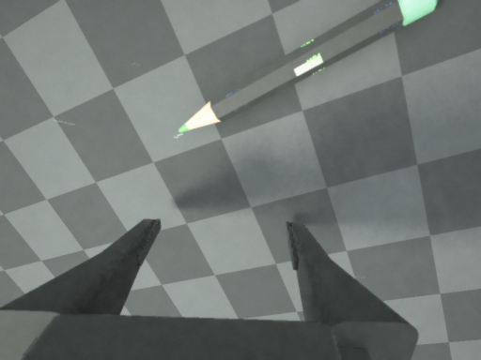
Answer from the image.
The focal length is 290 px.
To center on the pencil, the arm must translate right.
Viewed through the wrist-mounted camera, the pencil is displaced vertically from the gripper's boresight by 8 cm up.
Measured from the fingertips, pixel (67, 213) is 10 cm away.
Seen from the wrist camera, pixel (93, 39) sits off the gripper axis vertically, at 8 cm up.
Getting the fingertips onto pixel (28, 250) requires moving 13 cm left, 4 cm down and 3 cm forward.
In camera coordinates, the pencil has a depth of 10 cm.
